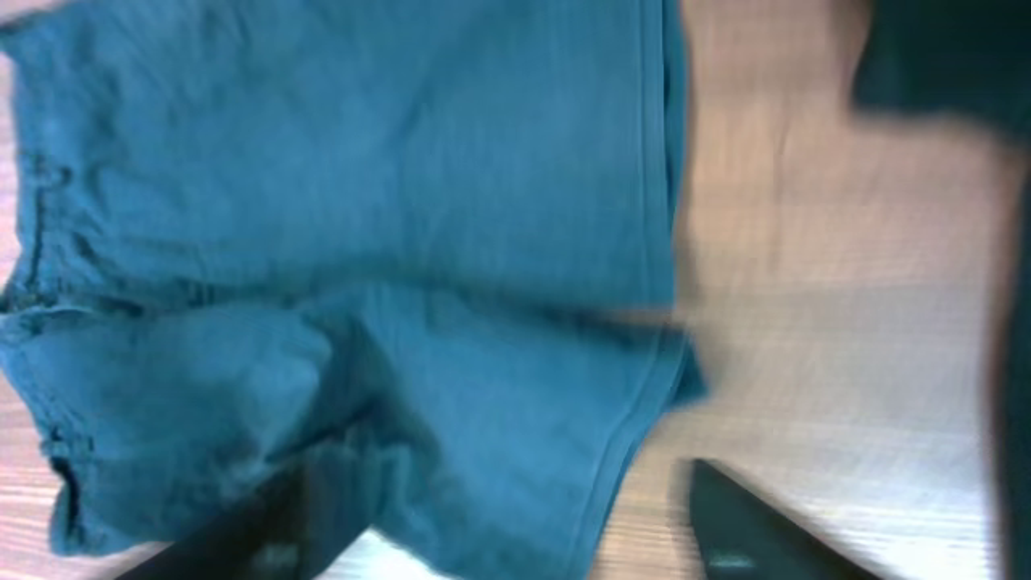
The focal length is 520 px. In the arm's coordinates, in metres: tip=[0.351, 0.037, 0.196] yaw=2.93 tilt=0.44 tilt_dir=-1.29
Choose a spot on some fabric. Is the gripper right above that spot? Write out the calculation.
Fabric: at (943, 65)
Where the gripper would land: (591, 337)
Offset right in the image ≈ 0.161 m
Offset up in the image ≈ 0.133 m
Image right, in the arm's axes = (cos(yaw), sin(yaw)) = (cos(2.93), sin(2.93)) = (-0.978, 0.210)
Image up, in the arm's axes = (-sin(yaw), cos(yaw)) = (-0.210, -0.978)
Move = offset right × image right + offset up × image up = 0.161 × (-0.978, 0.210) + 0.133 × (-0.210, -0.978) = (-0.185, -0.096) m
Goal = tip + move = (0.351, 0.037) + (-0.185, -0.096) = (0.166, -0.059) m
Length of the move = √((-0.185)² + (-0.096)²) = 0.208 m
Lined up (within 0.02 m)? 0.208 ≥ 0.02, so no
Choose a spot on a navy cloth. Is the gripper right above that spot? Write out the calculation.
Navy cloth: at (348, 192)
Where the gripper would land: (591, 337)
Offset right in the image ≈ -0.156 m
Offset up in the image ≈ 0.086 m
Image right, in the arm's axes = (cos(yaw), sin(yaw)) = (cos(2.93), sin(2.93)) = (-0.978, 0.210)
Image up, in the arm's axes = (-sin(yaw), cos(yaw)) = (-0.210, -0.978)
Move = offset right × image right + offset up × image up = -0.156 × (-0.978, 0.210) + 0.086 × (-0.210, -0.978) = (0.135, -0.117) m
Goal = tip + move = (0.351, 0.037) + (0.135, -0.117) = (0.486, -0.080) m
Length of the move = √(0.135² + (-0.117)²) = 0.179 m
Lined up (within 0.02 m)? 0.179 ≥ 0.02, so no
